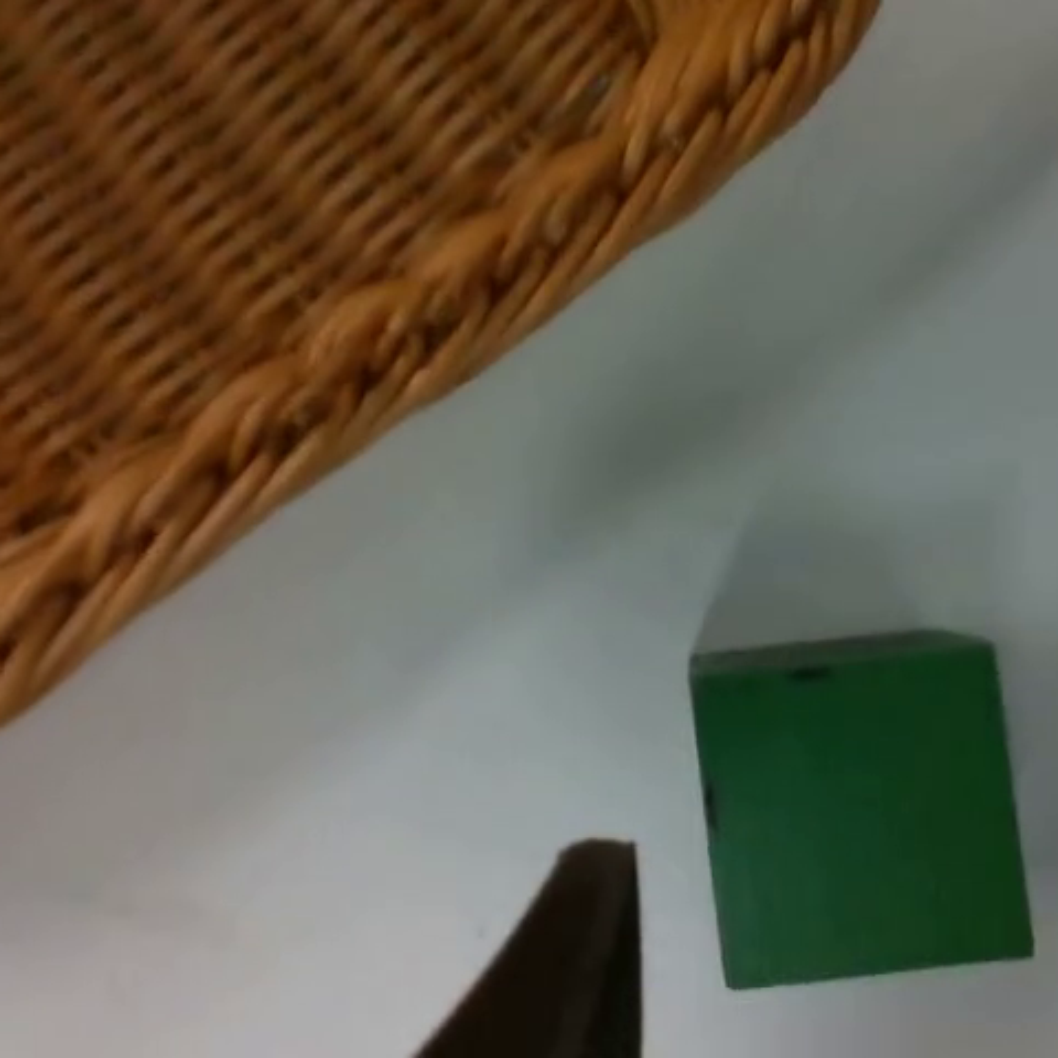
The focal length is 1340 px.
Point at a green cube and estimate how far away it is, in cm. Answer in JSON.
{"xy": [862, 805], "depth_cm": 20.8}
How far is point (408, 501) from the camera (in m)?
0.255
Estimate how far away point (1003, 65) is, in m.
0.260
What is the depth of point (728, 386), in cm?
25.7
